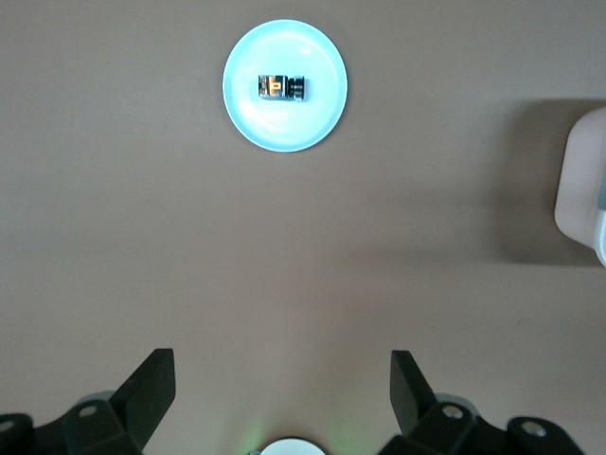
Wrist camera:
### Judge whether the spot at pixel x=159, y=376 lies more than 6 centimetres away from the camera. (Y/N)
Y.

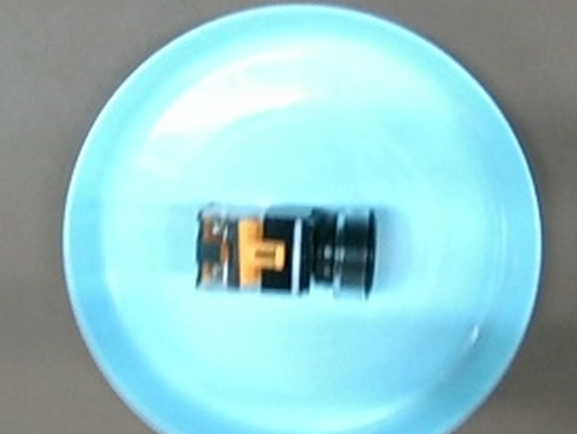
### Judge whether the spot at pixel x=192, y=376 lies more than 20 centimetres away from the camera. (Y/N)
Y.

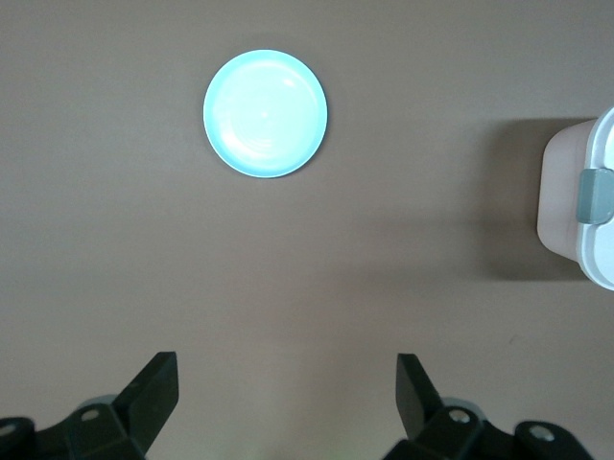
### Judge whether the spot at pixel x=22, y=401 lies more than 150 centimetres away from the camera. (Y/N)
N.

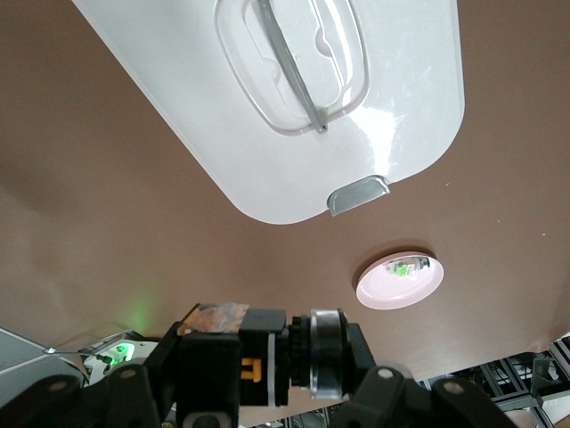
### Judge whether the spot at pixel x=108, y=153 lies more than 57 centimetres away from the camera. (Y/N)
N.

